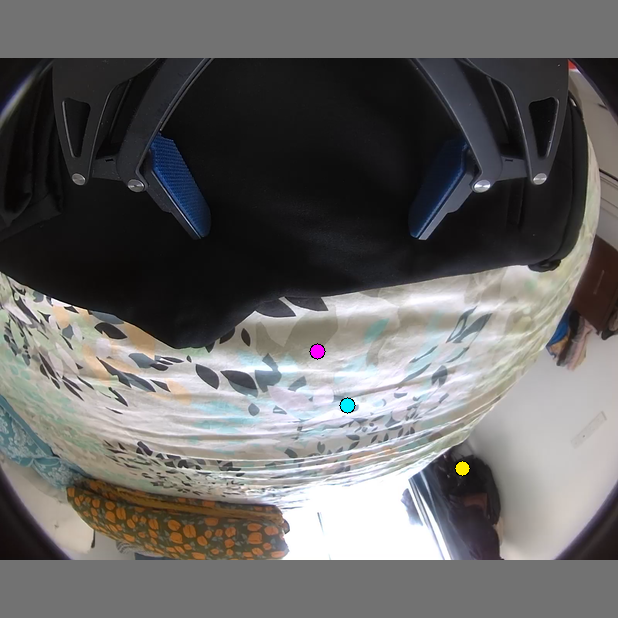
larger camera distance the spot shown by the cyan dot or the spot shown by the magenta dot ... the spot shown by the cyan dot
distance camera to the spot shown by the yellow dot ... 146 cm
